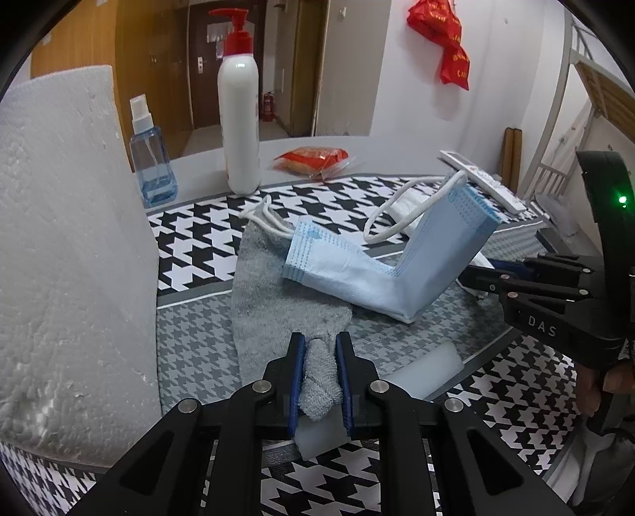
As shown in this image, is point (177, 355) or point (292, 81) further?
point (292, 81)

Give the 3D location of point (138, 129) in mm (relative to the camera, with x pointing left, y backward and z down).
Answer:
(181, -160, -147)

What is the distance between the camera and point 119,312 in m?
0.09

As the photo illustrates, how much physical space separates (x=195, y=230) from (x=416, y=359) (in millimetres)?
207

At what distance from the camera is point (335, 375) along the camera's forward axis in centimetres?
9.7

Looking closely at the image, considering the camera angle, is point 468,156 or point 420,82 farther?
point 468,156

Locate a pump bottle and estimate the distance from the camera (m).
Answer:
(238, 119), 0.175 m

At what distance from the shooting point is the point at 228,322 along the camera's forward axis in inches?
5.74

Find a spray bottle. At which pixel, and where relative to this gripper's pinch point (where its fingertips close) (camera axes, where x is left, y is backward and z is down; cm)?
(151, 159), offset (17.6, -6.0, -15.7)

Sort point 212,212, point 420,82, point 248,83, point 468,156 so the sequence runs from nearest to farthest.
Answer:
point 248,83 → point 212,212 → point 420,82 → point 468,156

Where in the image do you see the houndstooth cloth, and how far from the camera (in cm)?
(199, 238), 19.3 cm

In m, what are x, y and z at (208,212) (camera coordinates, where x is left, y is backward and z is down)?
(0.110, -0.218, -0.063)

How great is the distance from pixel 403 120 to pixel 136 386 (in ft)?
4.93

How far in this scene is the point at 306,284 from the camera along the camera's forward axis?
5.37 inches

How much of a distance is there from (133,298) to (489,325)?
0.25 m

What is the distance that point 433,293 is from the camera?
0.447 feet

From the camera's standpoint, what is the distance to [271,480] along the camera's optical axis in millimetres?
88

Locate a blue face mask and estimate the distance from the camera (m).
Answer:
(381, 270), 0.158 m

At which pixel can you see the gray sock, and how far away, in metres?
(278, 294), 0.141 metres

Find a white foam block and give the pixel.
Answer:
(68, 258)

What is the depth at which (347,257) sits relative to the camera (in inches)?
5.73

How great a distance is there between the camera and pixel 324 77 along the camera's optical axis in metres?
1.39

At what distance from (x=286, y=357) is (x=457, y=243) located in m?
0.10
